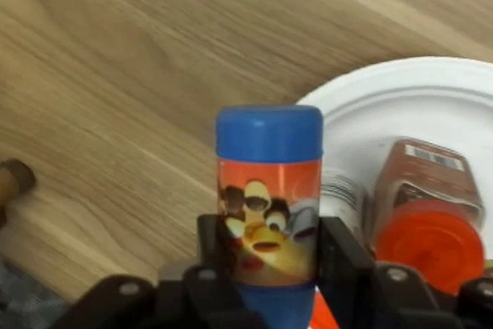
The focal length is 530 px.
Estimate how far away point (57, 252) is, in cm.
45.6
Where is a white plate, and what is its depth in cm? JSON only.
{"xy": [471, 106], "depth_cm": 29.6}
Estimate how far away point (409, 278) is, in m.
0.125
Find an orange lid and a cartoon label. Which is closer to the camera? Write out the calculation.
Orange lid: at (429, 241), depth: about 23.0 cm
Cartoon label: at (268, 191), depth: about 15.9 cm
Compare the depths: 15.9 < 23.0
Closer: cartoon label
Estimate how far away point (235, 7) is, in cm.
33.0
